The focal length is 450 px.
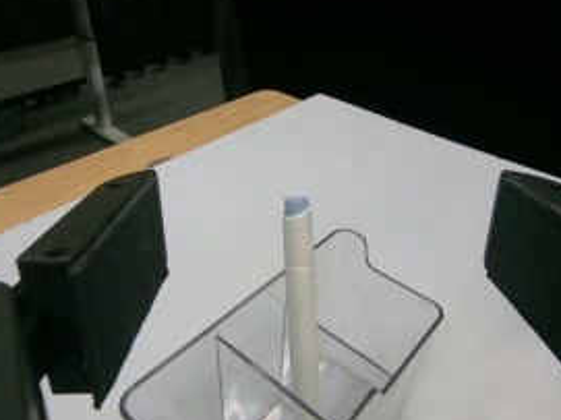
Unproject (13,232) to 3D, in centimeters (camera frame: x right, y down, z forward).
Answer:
(-21.7, 1.9, 37.1)

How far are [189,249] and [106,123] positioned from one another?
1.63 metres

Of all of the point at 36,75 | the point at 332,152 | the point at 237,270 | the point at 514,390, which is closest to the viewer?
the point at 514,390

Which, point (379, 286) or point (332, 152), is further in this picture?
point (332, 152)

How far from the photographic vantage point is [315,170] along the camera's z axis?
462 millimetres

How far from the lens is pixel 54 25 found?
198.4 cm

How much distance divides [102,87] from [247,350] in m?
1.80

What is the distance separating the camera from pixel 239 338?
0.18 m

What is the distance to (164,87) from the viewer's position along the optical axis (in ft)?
7.66

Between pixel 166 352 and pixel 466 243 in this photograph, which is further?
pixel 466 243

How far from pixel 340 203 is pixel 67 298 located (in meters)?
0.36

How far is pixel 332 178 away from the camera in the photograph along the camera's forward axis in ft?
1.48

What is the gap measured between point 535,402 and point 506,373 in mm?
22

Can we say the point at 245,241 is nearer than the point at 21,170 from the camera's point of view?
Yes

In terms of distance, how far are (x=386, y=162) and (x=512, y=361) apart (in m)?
0.25

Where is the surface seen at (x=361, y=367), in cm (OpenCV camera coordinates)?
(4.8, 9.3, 26.3)

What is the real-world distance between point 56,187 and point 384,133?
362 millimetres

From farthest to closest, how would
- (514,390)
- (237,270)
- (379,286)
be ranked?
1. (237,270)
2. (514,390)
3. (379,286)

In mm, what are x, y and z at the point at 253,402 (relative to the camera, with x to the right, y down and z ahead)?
(-11, 77, 178)

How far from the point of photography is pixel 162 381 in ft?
0.51

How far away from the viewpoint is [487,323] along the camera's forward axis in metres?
0.30

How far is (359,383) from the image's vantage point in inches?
10.39

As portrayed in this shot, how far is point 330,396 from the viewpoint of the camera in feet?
0.85
